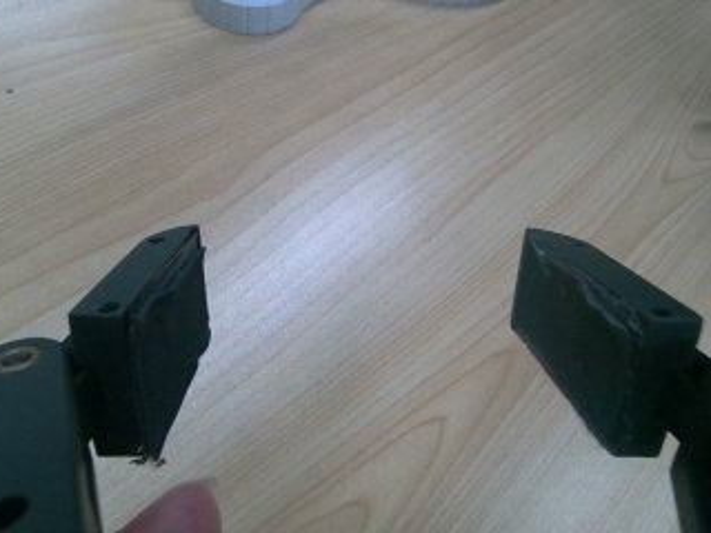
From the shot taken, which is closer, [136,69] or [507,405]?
[507,405]

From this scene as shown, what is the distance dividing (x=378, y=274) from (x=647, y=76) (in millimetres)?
224

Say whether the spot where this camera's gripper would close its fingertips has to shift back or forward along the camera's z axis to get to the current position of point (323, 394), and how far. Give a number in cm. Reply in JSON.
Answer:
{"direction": "forward", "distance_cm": 6.0}

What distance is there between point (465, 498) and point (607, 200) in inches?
6.24

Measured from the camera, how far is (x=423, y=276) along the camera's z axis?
198mm

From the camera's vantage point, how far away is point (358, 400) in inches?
6.66

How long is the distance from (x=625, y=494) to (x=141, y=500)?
0.164 m

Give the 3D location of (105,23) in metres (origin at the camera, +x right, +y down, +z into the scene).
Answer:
(-0.119, -0.116, 0.223)

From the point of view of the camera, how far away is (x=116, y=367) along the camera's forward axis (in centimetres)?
7.1

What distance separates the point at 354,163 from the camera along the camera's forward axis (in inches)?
8.51

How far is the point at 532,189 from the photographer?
0.760ft

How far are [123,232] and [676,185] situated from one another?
0.265m

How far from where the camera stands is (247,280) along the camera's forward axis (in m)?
0.180

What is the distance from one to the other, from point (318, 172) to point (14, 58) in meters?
0.143

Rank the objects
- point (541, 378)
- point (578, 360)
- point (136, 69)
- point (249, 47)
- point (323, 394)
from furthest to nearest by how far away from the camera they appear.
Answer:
1. point (249, 47)
2. point (136, 69)
3. point (541, 378)
4. point (323, 394)
5. point (578, 360)

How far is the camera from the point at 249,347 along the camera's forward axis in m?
0.169

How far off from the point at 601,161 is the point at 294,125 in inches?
6.16

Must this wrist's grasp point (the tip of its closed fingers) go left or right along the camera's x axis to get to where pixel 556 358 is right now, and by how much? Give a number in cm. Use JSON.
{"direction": "right", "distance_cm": 3.9}

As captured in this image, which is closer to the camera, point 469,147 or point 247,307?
point 247,307

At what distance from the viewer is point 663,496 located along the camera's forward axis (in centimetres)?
17.8

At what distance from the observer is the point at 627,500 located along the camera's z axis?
0.174 metres

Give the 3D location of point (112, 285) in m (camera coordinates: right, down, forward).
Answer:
(-0.040, 0.003, 0.078)

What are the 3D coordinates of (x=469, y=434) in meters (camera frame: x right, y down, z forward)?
(0.040, 0.059, 0.172)

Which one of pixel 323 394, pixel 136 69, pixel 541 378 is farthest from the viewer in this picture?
pixel 136 69

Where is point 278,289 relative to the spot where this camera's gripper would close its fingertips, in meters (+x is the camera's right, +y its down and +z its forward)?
(-0.028, 0.013, 0.073)

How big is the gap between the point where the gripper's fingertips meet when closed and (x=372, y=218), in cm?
9.9

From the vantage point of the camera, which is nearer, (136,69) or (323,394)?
(323,394)
